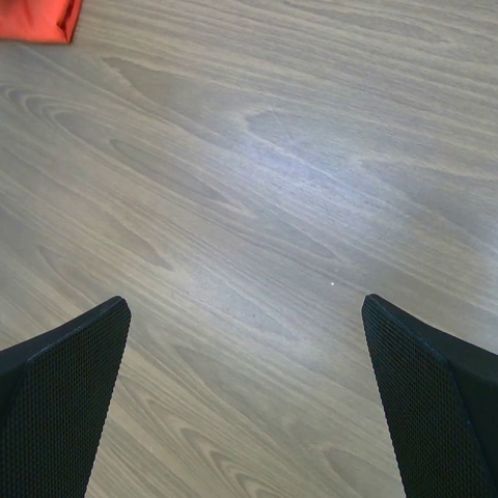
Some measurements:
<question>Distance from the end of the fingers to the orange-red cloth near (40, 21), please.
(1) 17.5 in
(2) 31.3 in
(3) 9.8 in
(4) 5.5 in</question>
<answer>1</answer>
